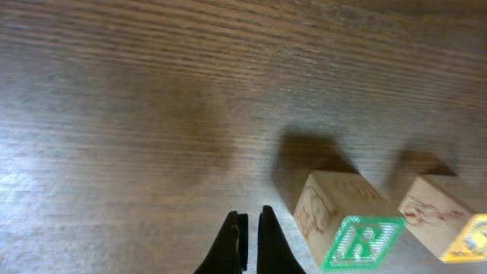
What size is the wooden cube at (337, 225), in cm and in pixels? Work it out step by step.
True span ≈ 3.8 cm
Endpoints: (312, 253), (373, 187)
Span in pixels = √((373 - 312)² + (253 - 187)²) = 90 px
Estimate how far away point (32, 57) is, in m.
0.078
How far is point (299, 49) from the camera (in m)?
0.093
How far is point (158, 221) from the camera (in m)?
0.114
